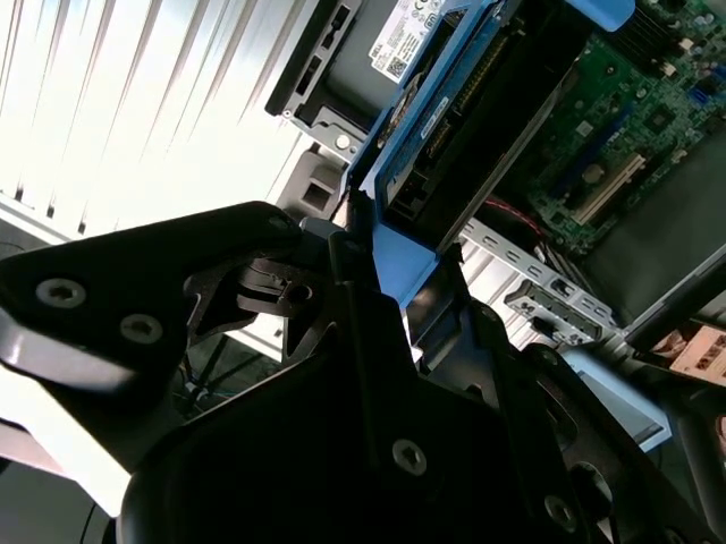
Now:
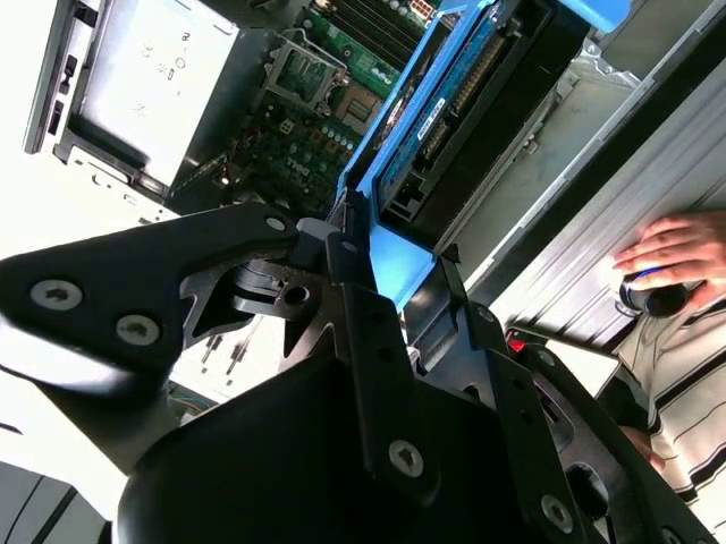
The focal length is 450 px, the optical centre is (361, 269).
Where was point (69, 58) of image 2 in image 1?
[341, 9]
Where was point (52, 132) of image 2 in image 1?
[301, 91]
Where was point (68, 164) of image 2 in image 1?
[313, 127]
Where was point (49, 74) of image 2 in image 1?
[317, 26]
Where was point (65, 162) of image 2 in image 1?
[309, 124]
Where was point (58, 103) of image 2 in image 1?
[315, 60]
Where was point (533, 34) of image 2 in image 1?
moved
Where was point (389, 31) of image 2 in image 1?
out of view
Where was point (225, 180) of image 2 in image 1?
hidden
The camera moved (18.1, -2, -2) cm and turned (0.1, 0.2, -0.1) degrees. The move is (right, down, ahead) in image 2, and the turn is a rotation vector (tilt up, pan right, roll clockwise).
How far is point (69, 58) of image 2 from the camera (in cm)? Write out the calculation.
Same point in image 1: (341, 9)
Lens distortion: small
With the camera's turn undone = (341, 9) rotated by (-0.1, -0.2, 0.1) degrees = (340, 10)
Shift in x = 340 - 69 = 271 px
Pixels from centre = 340 - 361 = -21 px
Depth = (focal length * move right - pixels from centre * move ahead) / shift = (450 * 18.1 - (-21) * (-2)) / 271 = (8145 - 42) / 271 = 8103 / 271 = 29.9 cm
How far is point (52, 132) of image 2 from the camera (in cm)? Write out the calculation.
Same point in image 1: (301, 91)
Lens distortion: small
With the camera's turn undone = (301, 91) rotated by (-0.1, -0.2, 0.1) degrees = (300, 92)
Shift in x = 300 - 52 = 248 px
Pixels from centre = 300 - 361 = -61 px
Depth = (focal length * move right - pixels from centre * move ahead) / shift = (450 * 18.1 - (-61) * (-2)) / 248 = (8145 - 122) / 248 = 8023 / 248 = 32.4 cm
